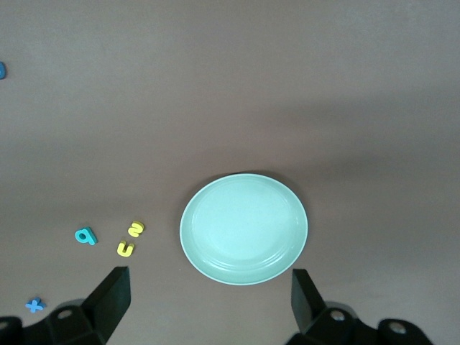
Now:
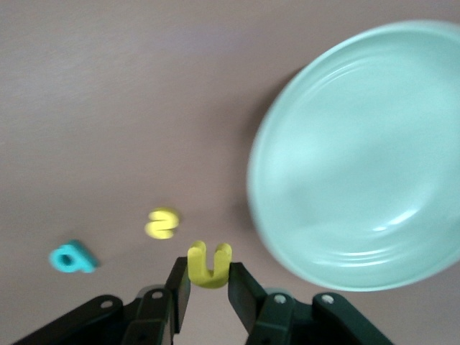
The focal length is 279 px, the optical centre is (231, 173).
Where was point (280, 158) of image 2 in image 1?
[199, 213]
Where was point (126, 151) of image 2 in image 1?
[126, 192]
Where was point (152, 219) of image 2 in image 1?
[131, 226]
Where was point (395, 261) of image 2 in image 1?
[247, 273]
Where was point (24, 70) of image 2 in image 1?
[88, 147]
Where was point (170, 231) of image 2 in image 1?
[139, 233]
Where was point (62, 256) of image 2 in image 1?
[81, 234]
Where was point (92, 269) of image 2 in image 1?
[94, 243]
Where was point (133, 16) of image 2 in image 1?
[144, 137]
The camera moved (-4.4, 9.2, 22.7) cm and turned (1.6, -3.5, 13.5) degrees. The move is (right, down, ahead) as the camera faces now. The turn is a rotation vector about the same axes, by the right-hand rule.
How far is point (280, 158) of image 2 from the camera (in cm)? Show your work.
Same point in image 1: (199, 213)
Lens distortion: small
Corrected for the turn = (199, 213) rotated by (-1.6, 3.5, -13.5) degrees = (227, 225)
Parallax in y = 225 - 158 = 67 px
Pixels from centre = 225 - 173 = 52 px
Depth = (focal length · move down - pixels from centre · move ahead) / parallax = (279 · 9.2 - 52 · 22.7) / 67 = (2566.8 - 1180.4) / 67 = 1386.4 / 67 = 20.7 cm
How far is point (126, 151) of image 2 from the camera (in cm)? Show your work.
Same point in image 1: (126, 192)
Lens distortion: small
Corrected for the turn = (126, 192) rotated by (-1.6, 3.5, -13.5) degrees = (153, 221)
Parallax in y = 221 - 151 = 70 px
Pixels from centre = 221 - 173 = 48 px
Depth = (focal length · move down - pixels from centre · move ahead) / parallax = (279 · 9.2 - 48 · 22.7) / 70 = (2566.8 - 1089.6) / 70 = 1477.2 / 70 = 21.1 cm
